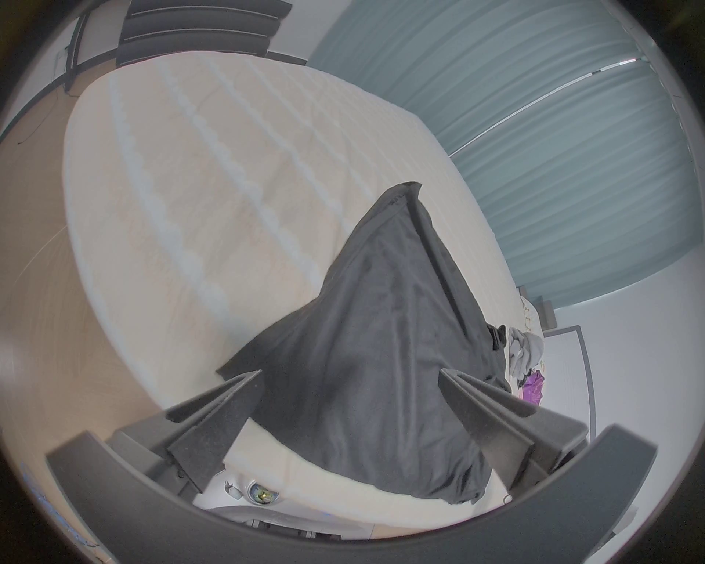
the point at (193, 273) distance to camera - 10.6 cm
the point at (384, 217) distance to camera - 24.4 cm
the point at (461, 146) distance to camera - 108.6 cm
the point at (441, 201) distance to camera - 45.4 cm
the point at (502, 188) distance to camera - 109.4 cm
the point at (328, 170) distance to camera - 21.1 cm
